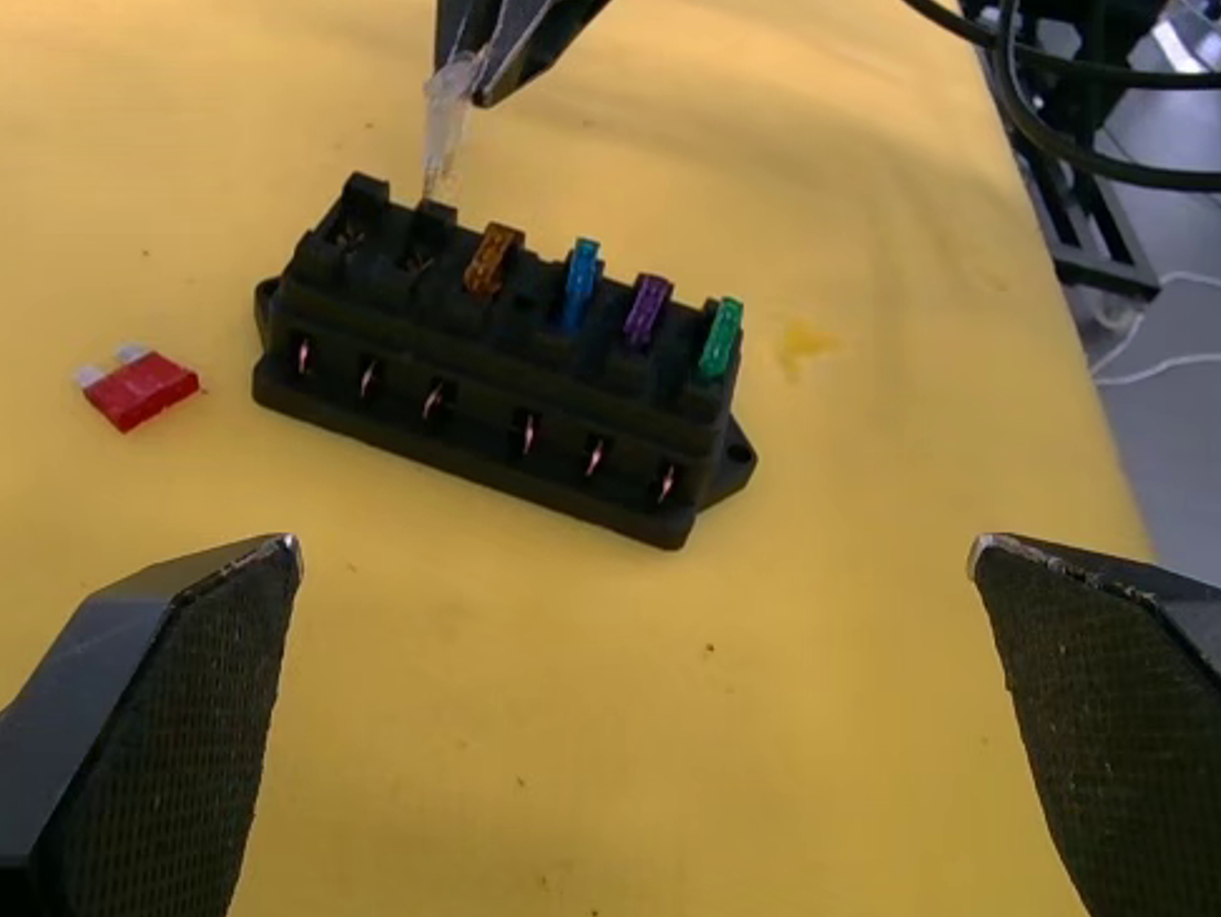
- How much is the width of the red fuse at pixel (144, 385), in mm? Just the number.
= 18
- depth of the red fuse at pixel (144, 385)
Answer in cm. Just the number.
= 20.0
